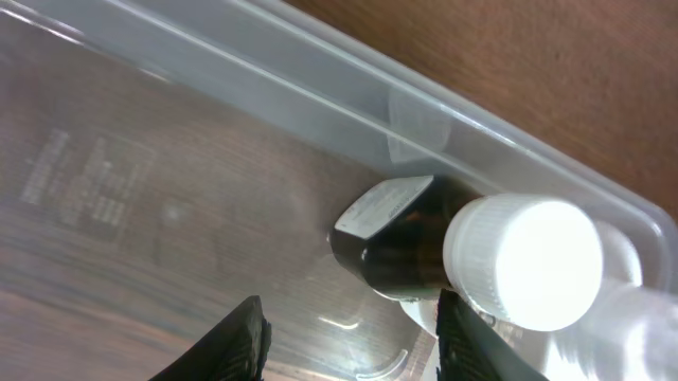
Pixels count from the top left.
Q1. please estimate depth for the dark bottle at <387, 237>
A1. 0.118 metres

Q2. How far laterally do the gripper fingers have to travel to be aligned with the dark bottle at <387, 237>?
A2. right: 0.018 metres

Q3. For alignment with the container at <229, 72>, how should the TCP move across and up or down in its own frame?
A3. left: 0.053 metres / up: 0.053 metres

